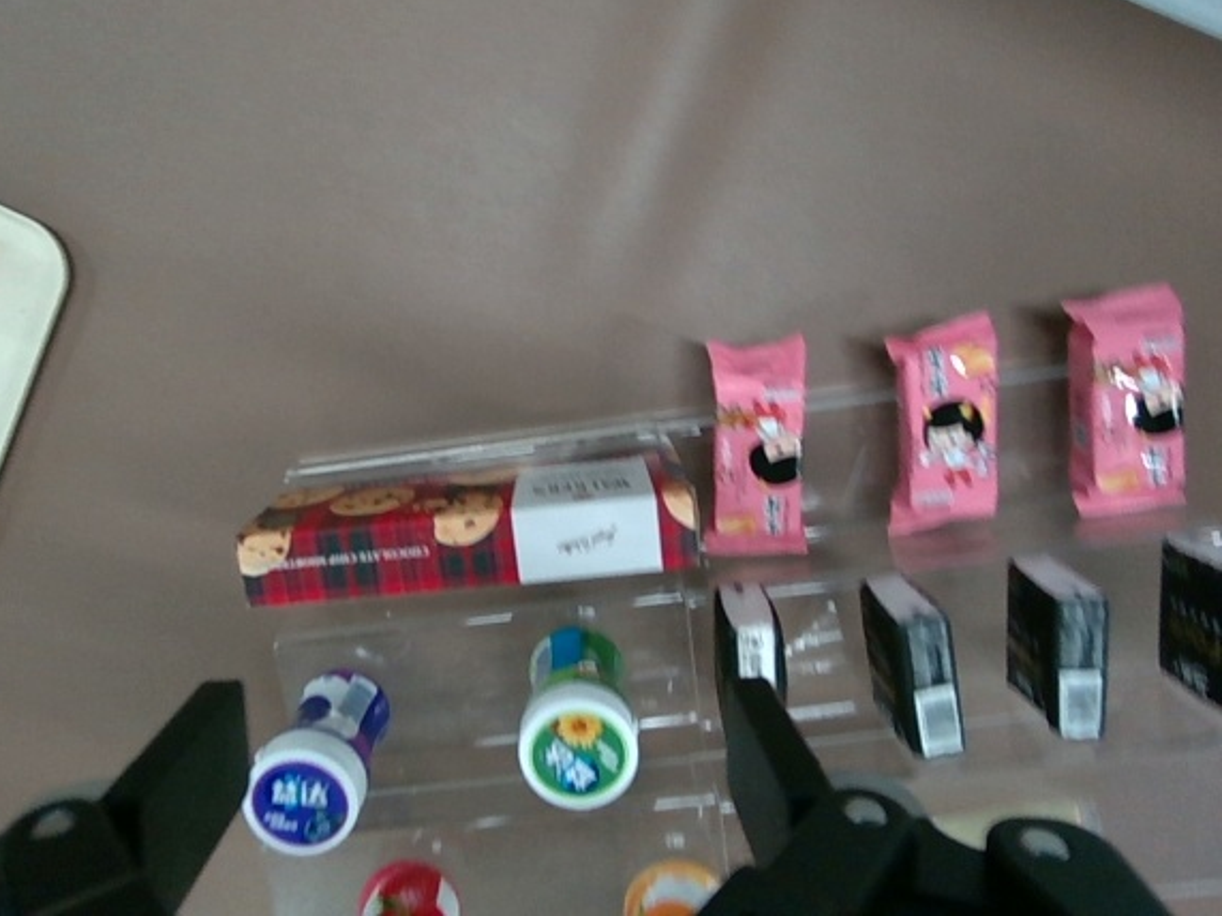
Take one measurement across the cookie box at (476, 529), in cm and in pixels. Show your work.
Real size ≈ 23.7 cm
Edges: (239, 553), (695, 507)
Apparent size = sqrt((695 - 239)^2 + (553 - 507)^2) = 458 px
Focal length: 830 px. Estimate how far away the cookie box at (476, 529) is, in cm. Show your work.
Depth = focal length * real size / apparent size = 830 * 23.7 / 458 = 42.9 cm
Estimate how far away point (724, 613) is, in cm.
40.9
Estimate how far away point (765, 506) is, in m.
0.463
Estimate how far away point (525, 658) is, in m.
0.504
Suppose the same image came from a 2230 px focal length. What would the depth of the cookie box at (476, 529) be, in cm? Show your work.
Depth = focal length * real size / apparent size = 2230 * 23.7 / 458 = 115.4 cm
